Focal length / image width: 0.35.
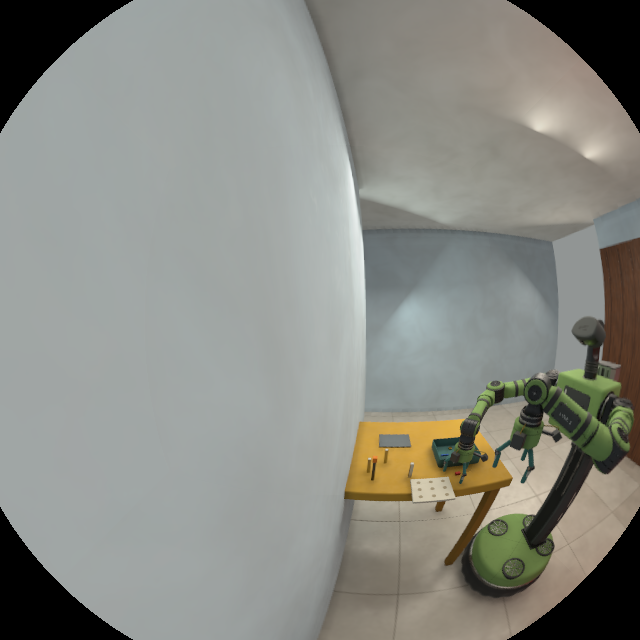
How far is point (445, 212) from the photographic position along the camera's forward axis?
82.06 inches

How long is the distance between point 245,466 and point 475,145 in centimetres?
186.6

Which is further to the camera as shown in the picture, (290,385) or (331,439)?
(331,439)

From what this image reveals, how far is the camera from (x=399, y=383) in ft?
9.40

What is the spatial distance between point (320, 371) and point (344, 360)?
10.16 inches

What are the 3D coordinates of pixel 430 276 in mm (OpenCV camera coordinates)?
(1478, -582, 2702)

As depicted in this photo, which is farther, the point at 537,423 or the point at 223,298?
the point at 537,423

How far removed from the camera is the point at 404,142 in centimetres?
107.8

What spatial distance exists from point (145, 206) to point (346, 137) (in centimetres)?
137.4

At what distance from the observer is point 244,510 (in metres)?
0.11

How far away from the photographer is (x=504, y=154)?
883mm

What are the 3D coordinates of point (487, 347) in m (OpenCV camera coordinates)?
(2.365, 0.388, 2.523)

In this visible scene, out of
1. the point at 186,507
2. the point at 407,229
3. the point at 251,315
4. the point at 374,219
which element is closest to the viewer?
the point at 186,507

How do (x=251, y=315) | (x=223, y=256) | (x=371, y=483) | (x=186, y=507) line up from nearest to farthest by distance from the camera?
(x=186, y=507) → (x=223, y=256) → (x=251, y=315) → (x=371, y=483)

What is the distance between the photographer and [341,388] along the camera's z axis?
1.729 ft

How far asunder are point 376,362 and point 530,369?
2.58m

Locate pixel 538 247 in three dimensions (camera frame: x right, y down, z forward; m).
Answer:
(3.446, -1.144, 2.178)

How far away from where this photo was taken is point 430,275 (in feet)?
8.86

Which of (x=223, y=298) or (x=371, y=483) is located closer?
(x=223, y=298)

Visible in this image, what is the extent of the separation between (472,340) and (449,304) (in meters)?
0.62

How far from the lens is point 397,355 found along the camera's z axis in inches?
112.65

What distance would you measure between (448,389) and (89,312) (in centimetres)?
339.5

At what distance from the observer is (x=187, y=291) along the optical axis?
0.293 feet
